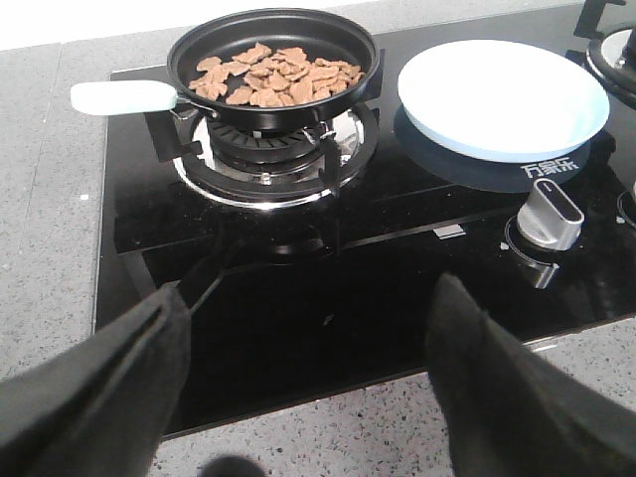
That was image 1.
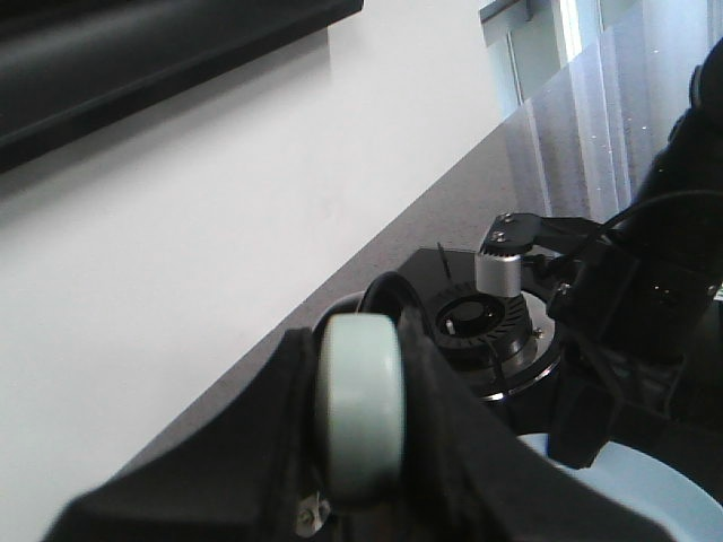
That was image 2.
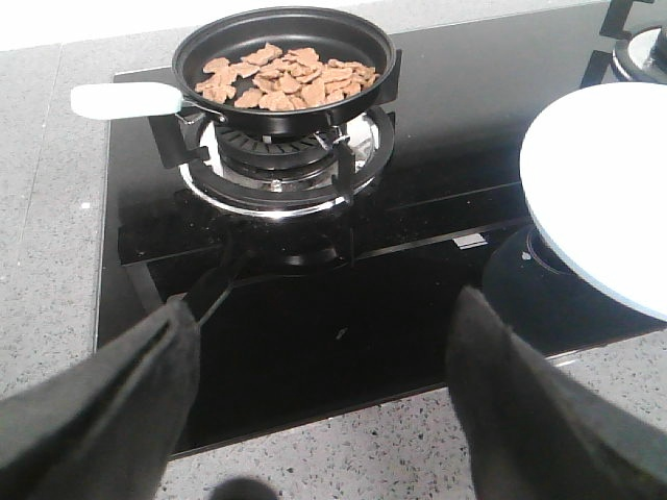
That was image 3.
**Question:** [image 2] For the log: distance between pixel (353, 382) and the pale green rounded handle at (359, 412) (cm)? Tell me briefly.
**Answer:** approx 0.5 centimetres

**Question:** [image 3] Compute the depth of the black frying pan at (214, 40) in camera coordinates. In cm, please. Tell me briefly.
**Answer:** 42.1 centimetres or so.

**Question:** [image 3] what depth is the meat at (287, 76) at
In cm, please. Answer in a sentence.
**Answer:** That's 38.5 centimetres.

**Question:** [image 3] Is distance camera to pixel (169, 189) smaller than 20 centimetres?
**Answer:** Nope

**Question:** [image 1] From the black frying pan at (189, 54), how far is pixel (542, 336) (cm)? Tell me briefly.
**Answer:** Just about 33.7 centimetres.

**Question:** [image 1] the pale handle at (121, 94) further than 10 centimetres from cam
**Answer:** Yep

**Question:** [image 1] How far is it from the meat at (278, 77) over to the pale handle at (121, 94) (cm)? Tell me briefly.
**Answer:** 12.8 centimetres or so.

